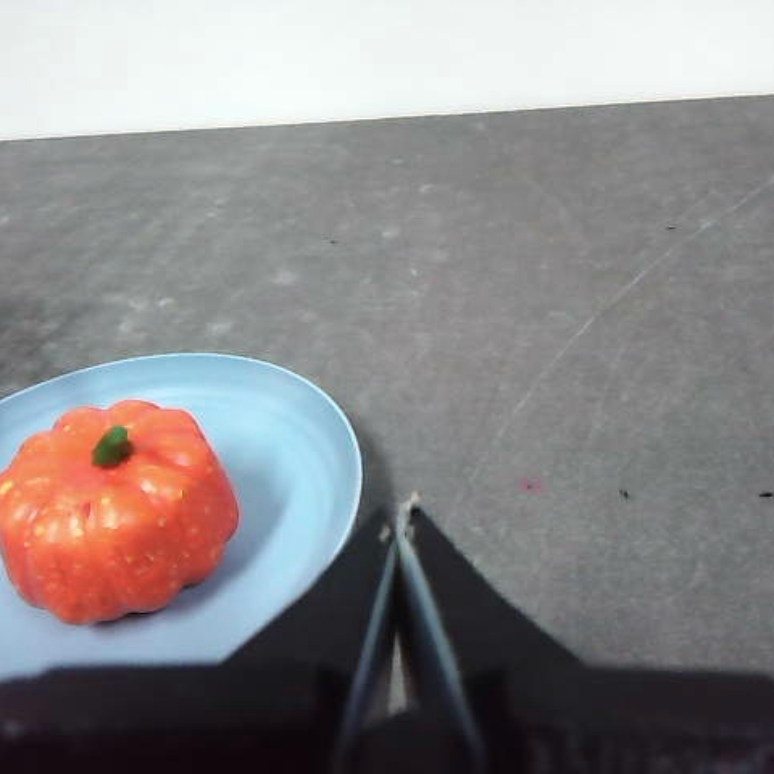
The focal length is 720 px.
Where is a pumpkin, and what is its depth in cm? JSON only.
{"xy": [113, 510], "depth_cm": 23.0}
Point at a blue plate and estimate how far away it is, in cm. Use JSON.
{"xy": [307, 450], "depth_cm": 31.8}
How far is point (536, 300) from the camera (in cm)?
41.5
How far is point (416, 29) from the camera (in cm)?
68.7
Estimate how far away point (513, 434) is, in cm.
32.4
